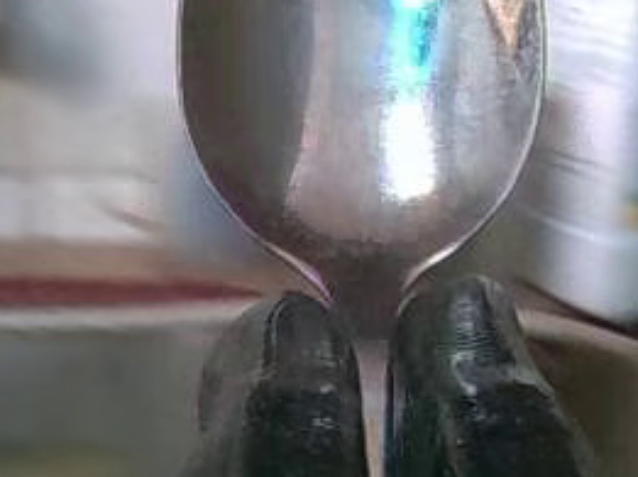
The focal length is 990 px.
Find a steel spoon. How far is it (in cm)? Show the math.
Position in the image: (360, 8)
Opposite edges: (182, 91), (539, 91)
Apparent size = 539 - 182 = 357 px
True size ≈ 4.2 cm
Depth = focal length × true size / apparent size = 990 × 4.2 / 357 = 11.6 cm
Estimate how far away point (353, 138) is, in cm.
11.5
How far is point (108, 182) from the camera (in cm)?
53.0
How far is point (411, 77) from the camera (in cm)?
11.5
